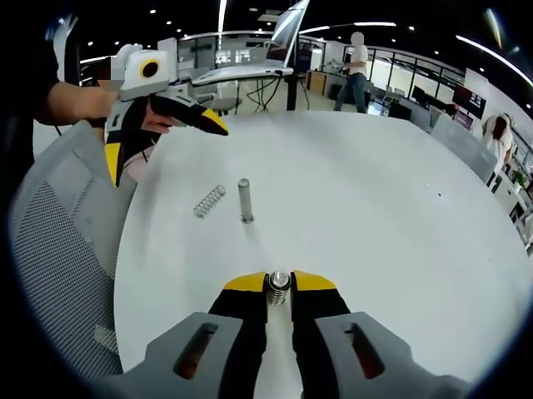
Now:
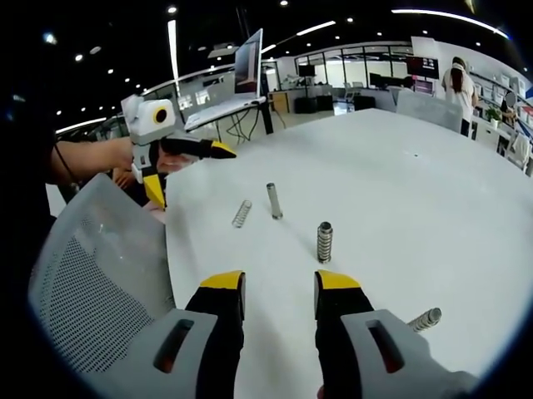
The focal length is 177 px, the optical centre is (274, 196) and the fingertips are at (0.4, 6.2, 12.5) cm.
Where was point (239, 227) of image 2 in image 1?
[201, 216]
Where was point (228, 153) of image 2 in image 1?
[219, 128]
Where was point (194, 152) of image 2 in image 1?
[182, 117]
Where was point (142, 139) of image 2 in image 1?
[126, 93]
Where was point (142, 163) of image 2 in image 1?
[113, 124]
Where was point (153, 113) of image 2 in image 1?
[141, 65]
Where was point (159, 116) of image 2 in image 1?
[147, 70]
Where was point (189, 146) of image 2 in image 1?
[179, 109]
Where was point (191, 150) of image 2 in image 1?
[181, 114]
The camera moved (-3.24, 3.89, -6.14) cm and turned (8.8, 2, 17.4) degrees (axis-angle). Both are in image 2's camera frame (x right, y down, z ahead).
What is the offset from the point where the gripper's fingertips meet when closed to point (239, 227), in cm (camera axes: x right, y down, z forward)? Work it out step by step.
In image 1: (201, 216)
Lens distortion: small
Corrected for the turn = (201, 216) rotated by (-8.8, -2, -17.4) degrees = (205, 268)
Parallax in y = 268 - 227 = 41 px
Pixels from centre = 268 - 196 = 72 px
Depth = (focal length · move down - pixels from centre · move ahead) / parallax = (177 · 3.89 - 72 · (-6.14)) / 41 = (688.53 - (-442.08)) / 41 = 1130.61 / 41 = 27.6 cm
Right of the camera ≈ -5.6 cm
Down from the camera ≈ 5.0 cm
Offset = (right, down, depth) - fingertips = (-5.6, 5.0, 27.6) - (0.4, 6.2, 12.5) = (-6.0, -1.2, 15.1) cm
Between the fingers? no
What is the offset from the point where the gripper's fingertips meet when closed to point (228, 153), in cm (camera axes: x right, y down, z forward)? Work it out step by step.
In image 1: (219, 128)
Lens distortion: too large to triangulate
Estimated depth ≈ 28.4 cm
Right of the camera ≈ -7.7 cm
Down from the camera ≈ -7.2 cm
Offset = (right, down, depth) - fingertips = (-7.7, -7.2, 28.4) - (0.4, 6.2, 12.5) = (-8.1, -13.4, 15.9) cm
Between the fingers? no
